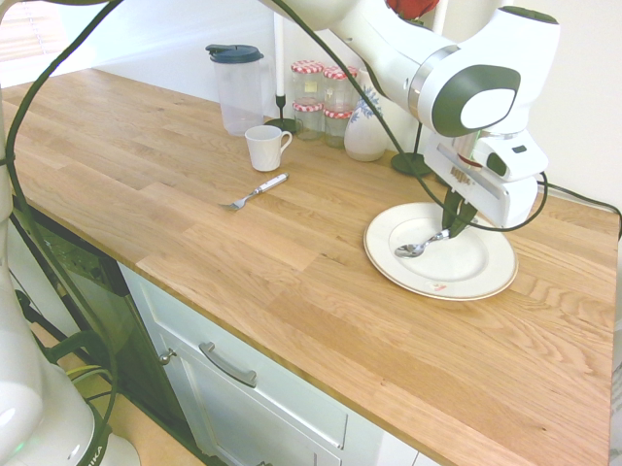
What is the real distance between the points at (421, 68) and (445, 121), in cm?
6.7
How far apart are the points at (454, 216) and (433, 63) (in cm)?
28.8
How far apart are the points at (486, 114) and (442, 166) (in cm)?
19.1
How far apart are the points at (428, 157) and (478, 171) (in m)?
0.11
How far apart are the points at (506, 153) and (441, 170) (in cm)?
14.1
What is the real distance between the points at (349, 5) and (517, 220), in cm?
36.7
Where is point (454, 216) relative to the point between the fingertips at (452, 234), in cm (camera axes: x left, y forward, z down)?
0.7, -2.8, -2.9
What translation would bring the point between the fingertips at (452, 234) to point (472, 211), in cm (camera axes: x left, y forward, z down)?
-0.9, -6.3, -3.7
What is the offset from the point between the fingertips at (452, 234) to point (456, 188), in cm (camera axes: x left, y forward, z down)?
1.5, -5.7, -7.3
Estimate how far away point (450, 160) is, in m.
0.59
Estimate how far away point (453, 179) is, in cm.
59.4
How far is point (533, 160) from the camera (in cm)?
47.7
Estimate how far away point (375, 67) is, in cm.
48.1
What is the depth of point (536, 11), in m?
0.40
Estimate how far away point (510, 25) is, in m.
0.41
